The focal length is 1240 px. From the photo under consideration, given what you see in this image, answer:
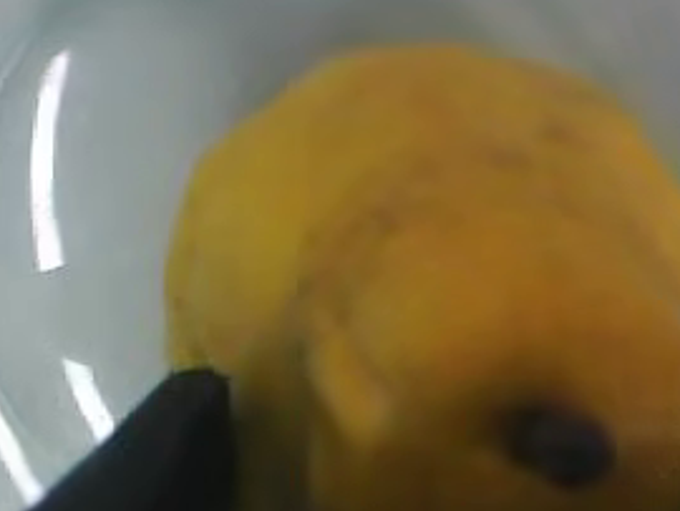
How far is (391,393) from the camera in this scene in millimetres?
105

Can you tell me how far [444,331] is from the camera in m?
0.10

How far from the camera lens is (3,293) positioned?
0.16 metres

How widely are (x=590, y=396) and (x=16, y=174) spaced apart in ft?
0.28

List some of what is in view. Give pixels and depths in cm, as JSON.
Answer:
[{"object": "pear", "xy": [469, 391], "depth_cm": 10.3}]

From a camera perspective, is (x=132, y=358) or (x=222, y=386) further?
(x=132, y=358)

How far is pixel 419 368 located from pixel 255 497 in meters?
0.03

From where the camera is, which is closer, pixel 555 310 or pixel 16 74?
pixel 555 310

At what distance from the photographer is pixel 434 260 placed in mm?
110

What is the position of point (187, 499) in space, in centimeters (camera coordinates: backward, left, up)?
(-10.3, 1.2, -1.9)

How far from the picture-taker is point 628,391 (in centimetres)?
10.4

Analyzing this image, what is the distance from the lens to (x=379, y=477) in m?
0.11

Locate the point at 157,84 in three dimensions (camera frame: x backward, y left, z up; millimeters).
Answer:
(-158, 23, 22)

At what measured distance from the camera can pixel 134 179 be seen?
160mm

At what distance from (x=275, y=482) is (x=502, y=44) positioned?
0.07 m

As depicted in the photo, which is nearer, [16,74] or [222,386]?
[222,386]

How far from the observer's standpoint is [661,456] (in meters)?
0.10
